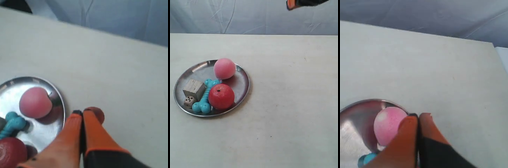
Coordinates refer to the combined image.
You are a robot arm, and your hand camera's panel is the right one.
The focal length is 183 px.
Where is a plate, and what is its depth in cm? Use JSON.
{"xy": [343, 126], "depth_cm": 38.3}
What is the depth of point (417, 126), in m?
0.097
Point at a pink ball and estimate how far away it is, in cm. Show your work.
Position in the image: (388, 125)
Edges: (377, 140), (396, 107)
Size in the image = sqrt((396 - 377)^2 + (140 - 107)^2) = 38 px
Real size: about 7.8 cm
Distance from the camera = focal length * real size / size in the image = 183 * 7.8 / 38 = 37.6 cm
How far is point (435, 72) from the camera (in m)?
0.635
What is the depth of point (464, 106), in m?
0.652
